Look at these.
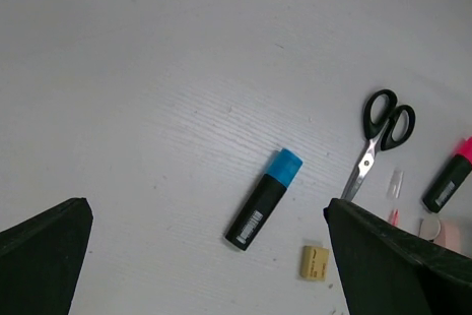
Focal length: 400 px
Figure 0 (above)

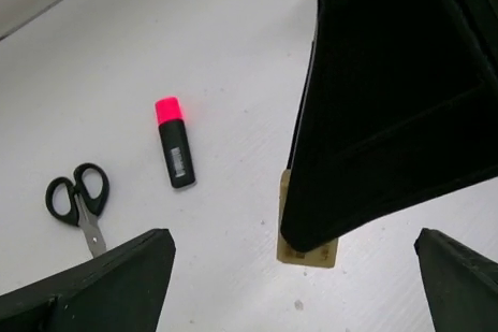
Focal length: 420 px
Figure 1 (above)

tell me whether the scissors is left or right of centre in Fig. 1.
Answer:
Left.
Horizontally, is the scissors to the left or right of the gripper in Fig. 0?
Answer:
Right.
